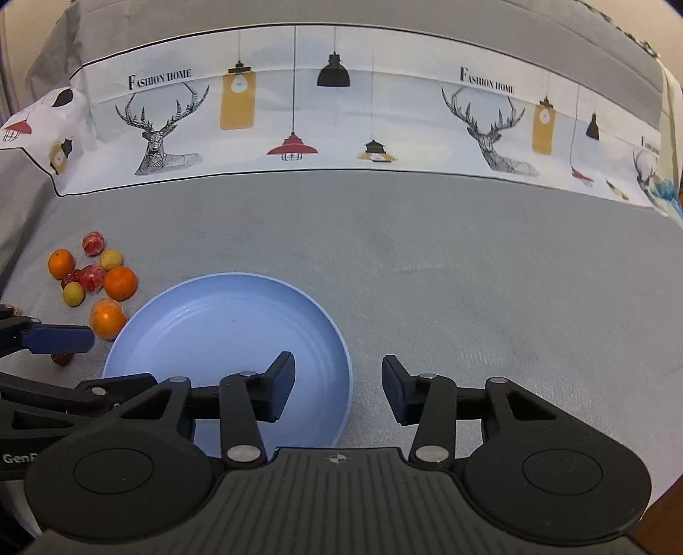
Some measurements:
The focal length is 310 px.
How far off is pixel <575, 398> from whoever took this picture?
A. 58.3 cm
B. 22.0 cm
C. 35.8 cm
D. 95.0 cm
B

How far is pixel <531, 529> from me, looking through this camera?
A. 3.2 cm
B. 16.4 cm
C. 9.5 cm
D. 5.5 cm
A

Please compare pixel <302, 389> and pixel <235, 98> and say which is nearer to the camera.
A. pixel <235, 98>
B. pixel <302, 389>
B

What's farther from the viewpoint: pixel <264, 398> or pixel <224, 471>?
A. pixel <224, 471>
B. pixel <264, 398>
B

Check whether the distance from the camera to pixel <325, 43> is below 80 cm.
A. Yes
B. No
A

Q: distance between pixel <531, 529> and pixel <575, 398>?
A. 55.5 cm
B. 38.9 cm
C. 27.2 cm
C

